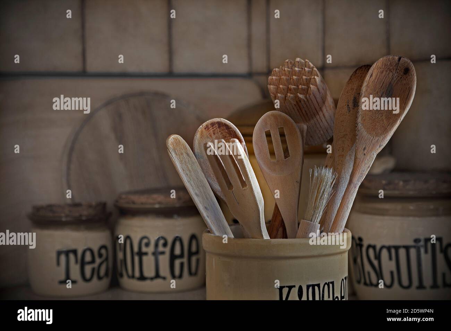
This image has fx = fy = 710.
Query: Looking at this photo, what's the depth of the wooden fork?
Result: 692 mm
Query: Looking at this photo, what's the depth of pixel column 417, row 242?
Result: 969 mm
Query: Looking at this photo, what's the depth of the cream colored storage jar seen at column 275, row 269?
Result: 692 mm
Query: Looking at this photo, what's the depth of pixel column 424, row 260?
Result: 967 mm
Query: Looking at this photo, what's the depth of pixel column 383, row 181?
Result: 989 mm
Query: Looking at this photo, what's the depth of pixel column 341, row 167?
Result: 746 mm
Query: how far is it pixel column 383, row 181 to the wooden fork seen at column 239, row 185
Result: 362 mm
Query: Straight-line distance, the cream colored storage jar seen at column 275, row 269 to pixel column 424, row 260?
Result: 356 mm
